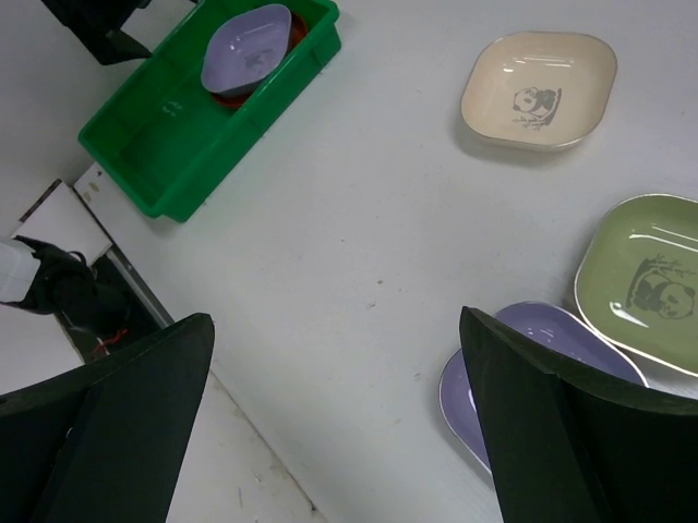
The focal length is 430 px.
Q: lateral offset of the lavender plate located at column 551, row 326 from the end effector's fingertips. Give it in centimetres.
18.4 centimetres to the right.
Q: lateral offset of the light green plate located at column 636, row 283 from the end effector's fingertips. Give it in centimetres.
26.4 centimetres to the right.
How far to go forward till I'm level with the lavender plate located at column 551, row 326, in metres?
~0.121 metres.
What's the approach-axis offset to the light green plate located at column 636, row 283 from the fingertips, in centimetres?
~15.2 centimetres.
